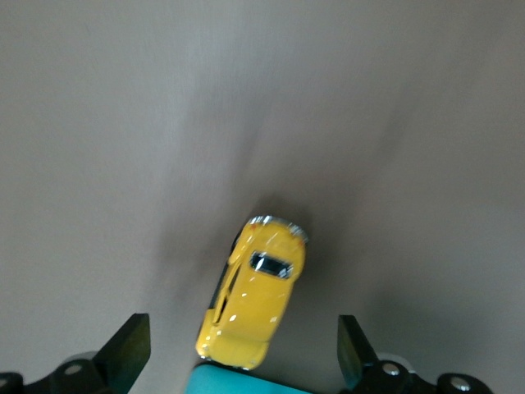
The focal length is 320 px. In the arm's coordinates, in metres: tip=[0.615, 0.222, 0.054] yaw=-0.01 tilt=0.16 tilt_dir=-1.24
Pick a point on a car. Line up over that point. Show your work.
Car: at (265, 263)
Spot straight below the gripper: (245, 303)
Error right in the image ≈ 0.013 m
Error up in the image ≈ 0.023 m
Image right, in the arm's axes = (cos(yaw), sin(yaw)) = (cos(-0.01), sin(-0.01)) = (1.000, -0.010)
Image up, in the arm's axes = (-sin(yaw), cos(yaw)) = (0.010, 1.000)
Move = error right × image right + error up × image up = 0.013 × (1.000, -0.010) + 0.023 × (0.010, 1.000) = (0.013, 0.023) m
New position = tip + move = (0.615, 0.222) + (0.013, 0.023) = (0.628, 0.245) m
Length of the move = √(0.013² + 0.023²) = 0.026 m
Already lined up (within 0.02 m)? 0.026 ≥ 0.02, so no
